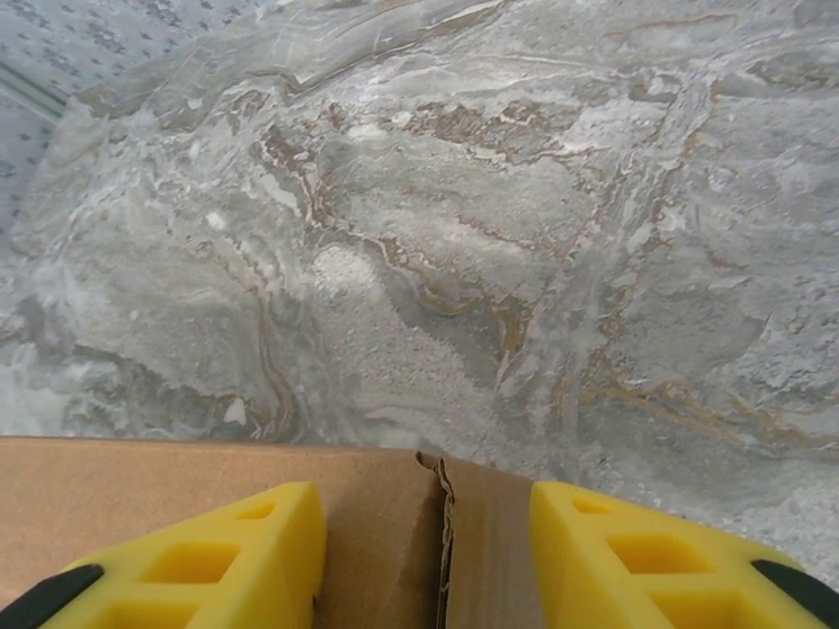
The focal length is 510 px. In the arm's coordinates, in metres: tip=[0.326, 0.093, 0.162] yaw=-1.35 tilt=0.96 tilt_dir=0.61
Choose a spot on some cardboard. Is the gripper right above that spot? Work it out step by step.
Cardboard: pixel (429, 547)
Going straight down, the gripper lands at: (446, 510)
Offset right in the picture ≈ -0.005 m
Offset up in the picture ≈ -0.007 m
Picture right, in the arm's axes = (cos(yaw), sin(yaw)) = (cos(-1.35), sin(-1.35)) = (0.219, -0.976)
Picture up, in the arm's axes = (-sin(yaw), cos(yaw)) = (0.976, 0.219)
Move = offset right × picture right + offset up × picture up = -0.005 × (0.219, -0.976) + (-0.007) × (0.976, 0.219) = (-0.008, 0.003) m
Goal = tip + move = (0.326, 0.093) + (-0.008, 0.003) = (0.318, 0.096) m
Length of the move = √((-0.008)² + 0.003²) = 0.009 m
Lined up (within 0.02 m)? 0.009 < 0.02, so yes
